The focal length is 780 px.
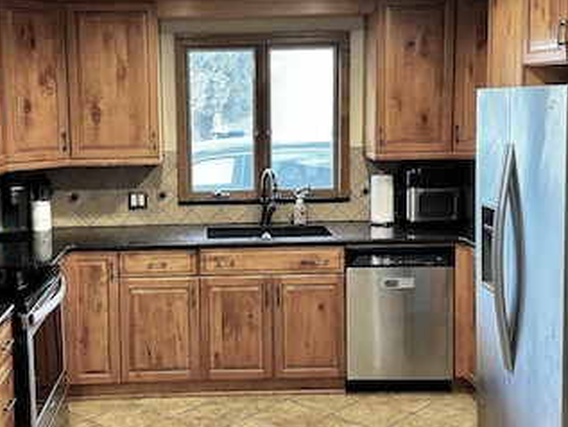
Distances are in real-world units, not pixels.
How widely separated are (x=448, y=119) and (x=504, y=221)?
158cm

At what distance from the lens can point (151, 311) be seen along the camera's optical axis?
14.3 feet

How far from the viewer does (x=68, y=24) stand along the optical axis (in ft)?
14.4

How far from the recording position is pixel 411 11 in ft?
14.9

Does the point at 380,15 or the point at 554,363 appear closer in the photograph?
the point at 554,363

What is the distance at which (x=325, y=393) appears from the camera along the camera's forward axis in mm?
4523

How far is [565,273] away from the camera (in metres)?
2.82

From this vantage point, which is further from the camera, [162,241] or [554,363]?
[162,241]

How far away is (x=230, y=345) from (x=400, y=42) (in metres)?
1.99

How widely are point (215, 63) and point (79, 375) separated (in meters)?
2.04

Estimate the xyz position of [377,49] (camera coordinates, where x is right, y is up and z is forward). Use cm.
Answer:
(54, 96, 459)

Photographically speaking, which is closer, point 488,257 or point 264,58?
point 488,257

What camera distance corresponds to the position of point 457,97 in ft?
15.2

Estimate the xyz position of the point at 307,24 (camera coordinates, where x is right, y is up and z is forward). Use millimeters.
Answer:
(140, 1167, 4822)

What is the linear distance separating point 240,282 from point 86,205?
1.19m

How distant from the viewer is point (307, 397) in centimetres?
447

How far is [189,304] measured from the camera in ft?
14.3

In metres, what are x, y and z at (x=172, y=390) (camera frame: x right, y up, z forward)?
(-0.64, -1.01, 4.49)

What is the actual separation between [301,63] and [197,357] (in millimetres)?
1902

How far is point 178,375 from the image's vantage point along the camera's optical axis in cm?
444

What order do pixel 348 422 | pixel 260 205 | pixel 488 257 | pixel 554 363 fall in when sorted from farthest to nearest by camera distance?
pixel 260 205 → pixel 348 422 → pixel 488 257 → pixel 554 363

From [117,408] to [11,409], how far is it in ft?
4.44

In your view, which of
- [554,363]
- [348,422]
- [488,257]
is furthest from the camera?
[348,422]
